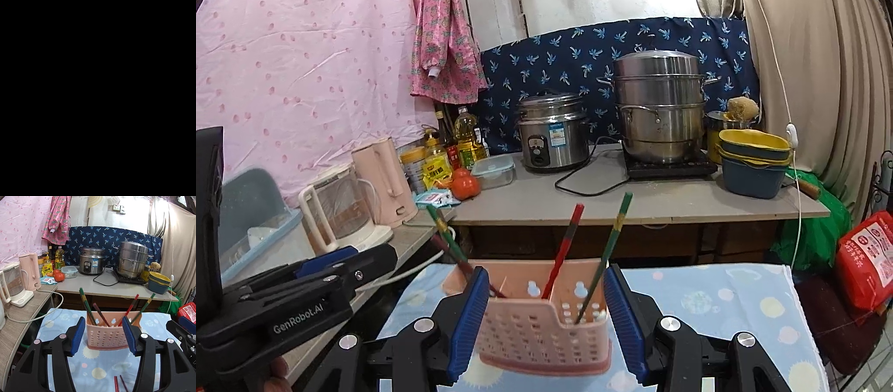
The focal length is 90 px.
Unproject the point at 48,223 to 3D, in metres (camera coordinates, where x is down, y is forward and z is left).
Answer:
(-0.705, 0.630, 0.515)

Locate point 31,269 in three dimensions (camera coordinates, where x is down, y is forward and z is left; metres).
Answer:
(-0.144, 0.438, 0.399)

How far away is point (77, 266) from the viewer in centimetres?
114.7

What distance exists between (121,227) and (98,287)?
890 millimetres

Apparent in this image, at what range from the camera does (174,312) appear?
0.746m

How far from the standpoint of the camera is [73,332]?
0.284 feet

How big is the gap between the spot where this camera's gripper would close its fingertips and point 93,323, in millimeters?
176

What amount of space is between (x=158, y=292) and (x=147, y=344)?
2.611ft

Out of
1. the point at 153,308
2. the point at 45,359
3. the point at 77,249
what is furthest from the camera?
the point at 77,249

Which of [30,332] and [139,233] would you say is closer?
[30,332]

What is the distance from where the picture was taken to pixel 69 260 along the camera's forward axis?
112.5 cm

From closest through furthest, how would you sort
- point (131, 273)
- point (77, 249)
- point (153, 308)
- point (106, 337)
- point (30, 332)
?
point (106, 337)
point (30, 332)
point (131, 273)
point (153, 308)
point (77, 249)

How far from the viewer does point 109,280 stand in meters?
0.823

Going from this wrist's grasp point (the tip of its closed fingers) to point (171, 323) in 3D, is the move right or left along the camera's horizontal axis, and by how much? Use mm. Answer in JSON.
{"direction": "right", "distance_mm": 105}

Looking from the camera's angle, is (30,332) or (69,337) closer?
(69,337)

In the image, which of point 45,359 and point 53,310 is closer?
point 45,359

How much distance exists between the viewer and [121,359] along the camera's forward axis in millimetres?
270

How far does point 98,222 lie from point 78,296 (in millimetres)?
942

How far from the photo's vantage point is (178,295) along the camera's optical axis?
3.229ft

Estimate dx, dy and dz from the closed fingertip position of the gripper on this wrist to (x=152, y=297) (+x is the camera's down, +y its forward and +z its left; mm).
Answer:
(-25, 132, -168)

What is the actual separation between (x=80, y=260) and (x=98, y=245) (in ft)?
1.074

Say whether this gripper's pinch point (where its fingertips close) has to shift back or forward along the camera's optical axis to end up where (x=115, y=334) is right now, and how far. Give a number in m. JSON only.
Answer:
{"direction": "forward", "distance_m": 0.127}

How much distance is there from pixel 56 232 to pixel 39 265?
460mm

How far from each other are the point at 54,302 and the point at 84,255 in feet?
1.623

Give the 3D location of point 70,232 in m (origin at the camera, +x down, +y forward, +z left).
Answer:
(-0.733, 0.890, 0.338)

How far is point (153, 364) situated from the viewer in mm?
40

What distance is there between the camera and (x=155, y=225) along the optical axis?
0.764 meters
